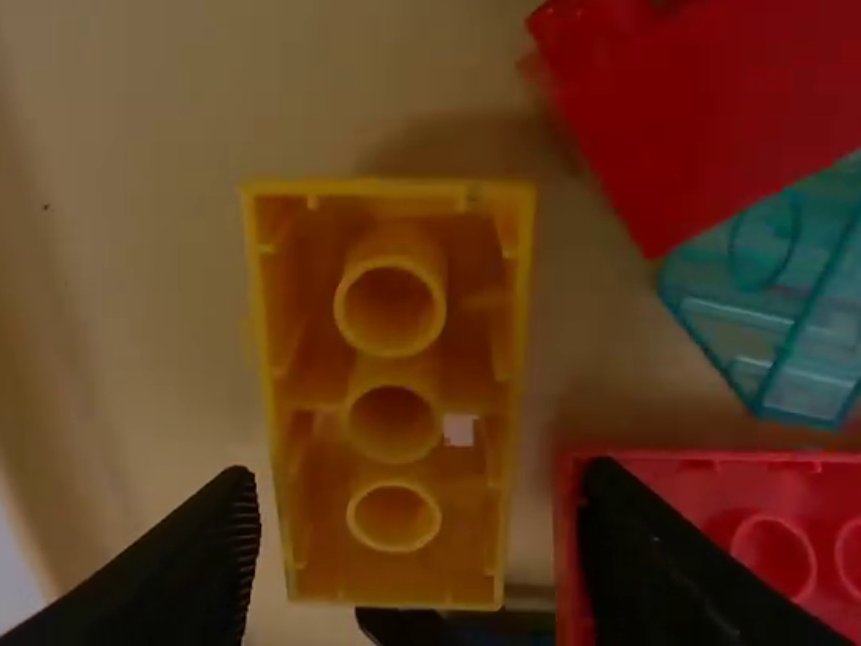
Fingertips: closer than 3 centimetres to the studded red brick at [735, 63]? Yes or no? No.
